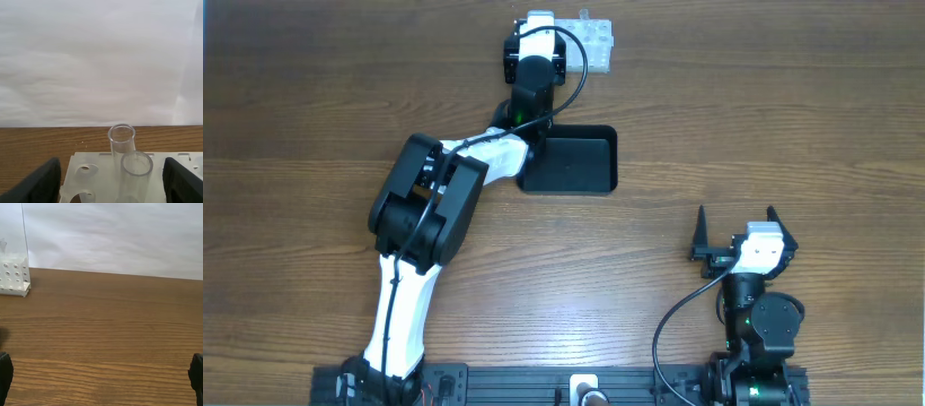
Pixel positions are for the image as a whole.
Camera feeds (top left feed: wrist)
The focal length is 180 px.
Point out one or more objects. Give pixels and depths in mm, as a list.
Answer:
- test tube (136, 165): 144 mm

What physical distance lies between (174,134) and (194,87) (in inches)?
3.13

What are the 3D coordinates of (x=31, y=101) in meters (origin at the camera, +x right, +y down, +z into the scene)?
(-0.111, 0.000, 0.299)

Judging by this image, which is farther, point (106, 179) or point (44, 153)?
point (44, 153)

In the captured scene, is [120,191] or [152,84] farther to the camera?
[152,84]

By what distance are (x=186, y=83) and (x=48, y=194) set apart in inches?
9.23

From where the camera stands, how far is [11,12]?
230 millimetres

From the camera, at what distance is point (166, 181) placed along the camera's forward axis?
81 mm

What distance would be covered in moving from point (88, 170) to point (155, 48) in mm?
171

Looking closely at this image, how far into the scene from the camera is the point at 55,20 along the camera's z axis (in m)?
0.229

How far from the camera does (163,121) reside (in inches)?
11.61

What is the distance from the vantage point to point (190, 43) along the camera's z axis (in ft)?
0.738

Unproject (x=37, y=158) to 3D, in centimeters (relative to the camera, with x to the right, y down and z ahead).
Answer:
(-9.4, 8.4, 27.4)

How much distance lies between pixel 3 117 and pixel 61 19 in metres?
0.200

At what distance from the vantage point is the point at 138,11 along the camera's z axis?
8.41 inches

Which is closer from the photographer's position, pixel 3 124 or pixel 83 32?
pixel 83 32

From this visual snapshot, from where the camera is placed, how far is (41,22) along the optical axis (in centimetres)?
23.2

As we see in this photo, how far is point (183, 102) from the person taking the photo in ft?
0.891
